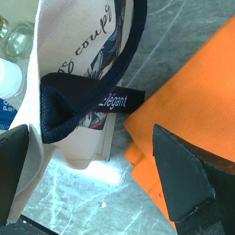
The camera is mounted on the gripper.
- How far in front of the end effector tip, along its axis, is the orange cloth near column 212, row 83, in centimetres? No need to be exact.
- 10 centimetres.
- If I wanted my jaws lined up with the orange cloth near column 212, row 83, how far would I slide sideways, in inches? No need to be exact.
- 6 inches to the right.
